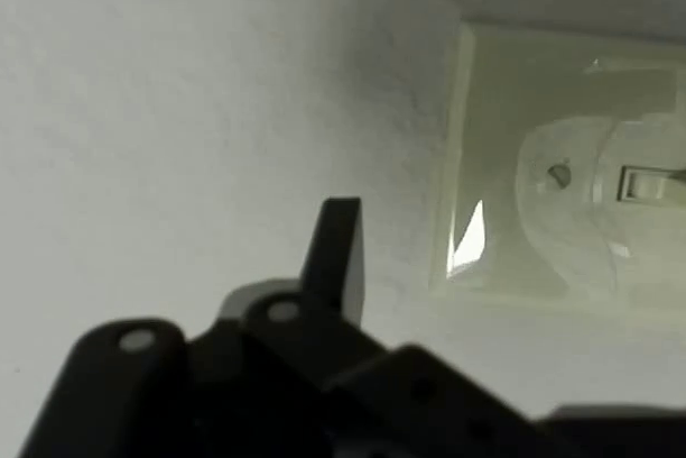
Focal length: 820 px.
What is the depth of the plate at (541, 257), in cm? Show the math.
Real size: about 8.0 cm
Edges: (653, 320), (681, 48)
Apparent size = sqrt((681 - 653)^2 + (320 - 48)^2) = 273 px
Depth = focal length * real size / apparent size = 820 * 8.0 / 273 = 24.0 cm
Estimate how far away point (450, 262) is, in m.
0.24
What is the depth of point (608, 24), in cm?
22.7
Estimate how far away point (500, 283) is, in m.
0.24
